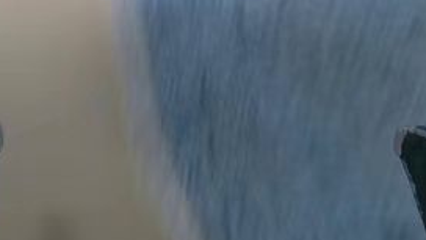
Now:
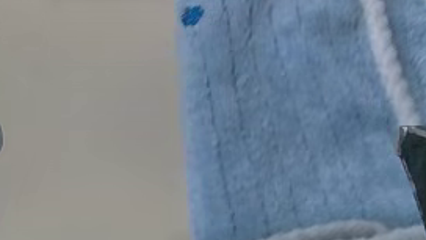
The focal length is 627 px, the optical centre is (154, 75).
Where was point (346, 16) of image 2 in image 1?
out of view
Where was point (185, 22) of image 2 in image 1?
out of view
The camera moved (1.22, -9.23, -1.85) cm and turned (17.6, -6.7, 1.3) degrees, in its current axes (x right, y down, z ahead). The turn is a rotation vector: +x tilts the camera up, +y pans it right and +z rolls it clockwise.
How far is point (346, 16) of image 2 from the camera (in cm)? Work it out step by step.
In image 1: out of view, so can't triangulate
Depth by eye ≈ 26.3 cm
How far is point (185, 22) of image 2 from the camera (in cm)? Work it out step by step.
In image 1: out of view, so can't triangulate
Depth by eye ≈ 26.2 cm
